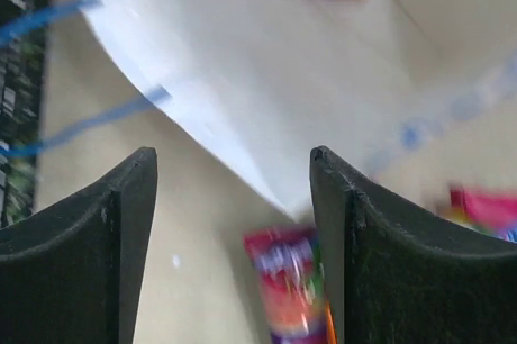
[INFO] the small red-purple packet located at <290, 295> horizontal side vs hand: right
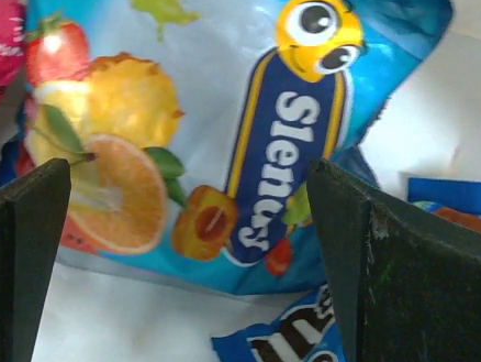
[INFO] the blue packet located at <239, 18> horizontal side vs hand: right
